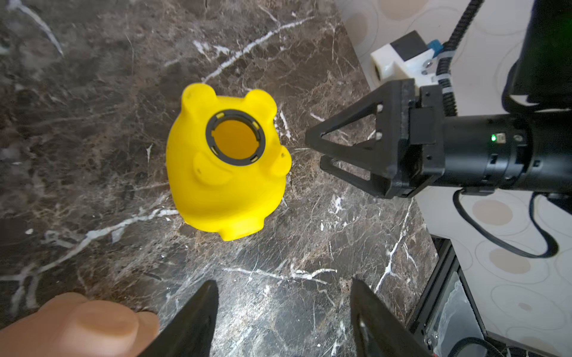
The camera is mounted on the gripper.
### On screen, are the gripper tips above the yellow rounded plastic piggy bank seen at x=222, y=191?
No

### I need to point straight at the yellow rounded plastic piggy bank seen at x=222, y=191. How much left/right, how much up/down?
Left: 4.3 centimeters, up: 1.6 centimeters

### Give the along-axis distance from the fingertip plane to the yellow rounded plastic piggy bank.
About 6.1 centimeters

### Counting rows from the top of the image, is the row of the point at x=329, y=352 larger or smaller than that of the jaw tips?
Larger

